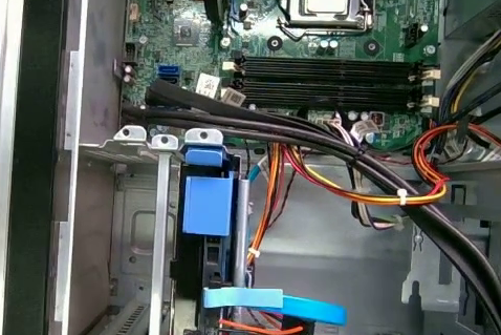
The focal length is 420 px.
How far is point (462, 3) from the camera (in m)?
0.305
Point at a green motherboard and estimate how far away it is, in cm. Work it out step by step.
Pixel: (169, 29)
Endpoints: (128, 15), (438, 15)
Apparent span = 438 - 128 = 310 px
Physical span ≈ 24.5 cm
Depth = focal length · physical span / apparent span = 420 · 24.5 / 310 = 33.2 cm
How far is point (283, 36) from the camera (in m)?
0.327
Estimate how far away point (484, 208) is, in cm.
25.1
